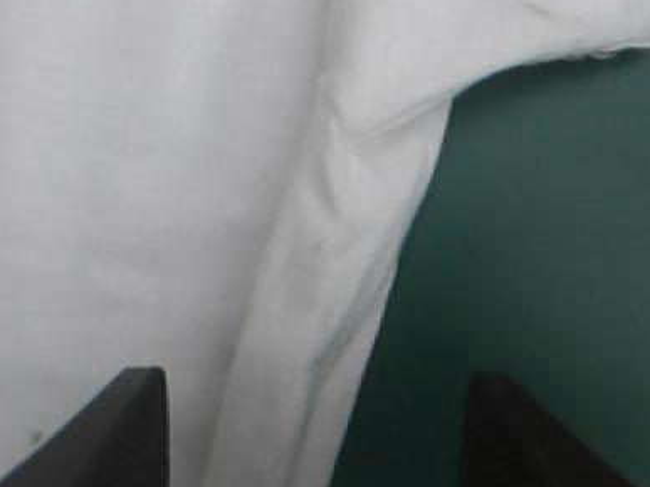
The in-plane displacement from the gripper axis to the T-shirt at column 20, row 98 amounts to 6 centimeters left and 3 centimeters up.
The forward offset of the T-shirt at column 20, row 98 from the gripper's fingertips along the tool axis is 8 centimeters.
